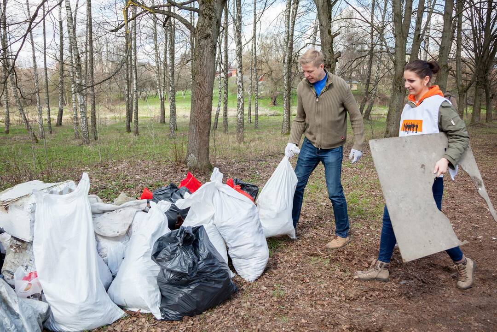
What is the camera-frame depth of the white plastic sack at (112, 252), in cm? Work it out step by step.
Edge pixels: (113, 237), (113, 276)
Physical size across the line of sight ~ 30.2 cm
Size in the image = 276 - 237 = 39 px
Focal length ~ 330 px
Depth = focal length * physical size / size in the image = 330 * 30.2 / 39 = 255.5 cm
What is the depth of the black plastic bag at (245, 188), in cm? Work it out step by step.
Edge pixels: (233, 178), (256, 197)
Physical size across the line of sight ~ 33.0 cm
Size in the image = sqrt((256 - 233)**2 + (197 - 178)**2) = 30 px
Depth = focal length * physical size / size in the image = 330 * 33.0 / 30 = 363.0 cm
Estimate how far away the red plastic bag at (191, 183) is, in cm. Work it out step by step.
Edge pixels: (190, 172), (179, 187)
Physical size across the line of sight ~ 20.5 cm
Size in the image = sqrt((190 - 179)**2 + (187 - 172)**2) = 19 px
Depth = focal length * physical size / size in the image = 330 * 20.5 / 19 = 356.1 cm
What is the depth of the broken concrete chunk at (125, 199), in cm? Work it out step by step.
Edge pixels: (113, 204), (132, 197)
Physical size across the line of sight ~ 19.4 cm
Size in the image = sqrt((132 - 113)**2 + (204 - 197)**2) = 20 px
Depth = focal length * physical size / size in the image = 330 * 19.4 / 20 = 320.1 cm
